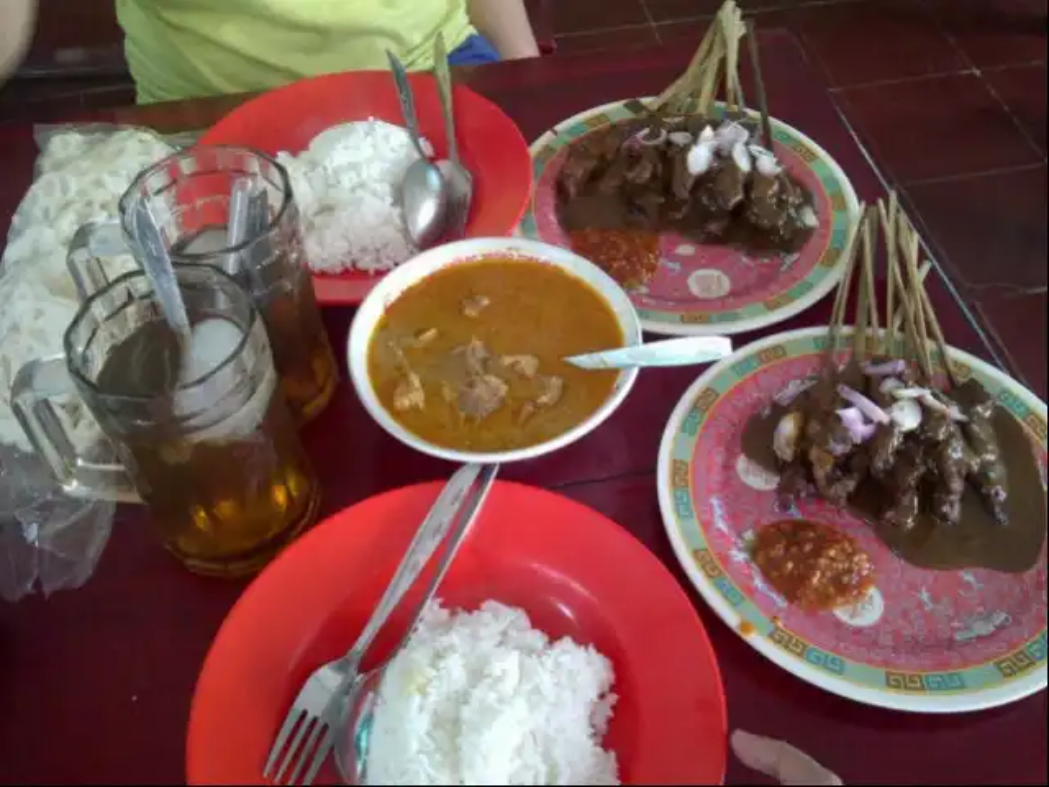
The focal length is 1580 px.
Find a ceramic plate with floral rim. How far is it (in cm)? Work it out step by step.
Location: (903, 604)
Opposite edges: (671, 417), (1025, 696)
Span in pixels = √((1025 − 671)² + (696 − 417)²) = 451 px
Physical span ≈ 22.1 cm
Distance from the camera = focal length × physical span / span in pixels = 1580 × 22.1 / 451 = 77.4 cm
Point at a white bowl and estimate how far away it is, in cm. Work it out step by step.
Location: (458, 258)
Opposite edges: (346, 350), (638, 320)
Span in pixels = √((638 − 346)² + (350 − 320)²) = 294 px
Physical span ≈ 16.1 cm
Distance from the camera = focal length × physical span / span in pixels = 1580 × 16.1 / 294 = 86.5 cm
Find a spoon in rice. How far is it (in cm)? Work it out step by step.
Location: (418, 174)
Opposite edges: (392, 53), (431, 245)
Span in pixels = √((431 − 392)² + (245 − 53)²) = 196 px
Physical span ≈ 11.7 cm
Distance from the camera = focal length × physical span / span in pixels = 1580 × 11.7 / 196 = 94.3 cm
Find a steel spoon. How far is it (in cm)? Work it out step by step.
Location: (453, 159)
Opposite edges: (438, 35), (461, 236)
Span in pixels = √((461 − 438)² + (236 − 35)²) = 202 px
Physical span ≈ 12.2 cm
Distance from the camera = focal length × physical span / span in pixels = 1580 × 12.2 / 202 = 95.4 cm
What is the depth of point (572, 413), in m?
0.816
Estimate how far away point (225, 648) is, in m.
0.740
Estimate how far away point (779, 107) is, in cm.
102.3
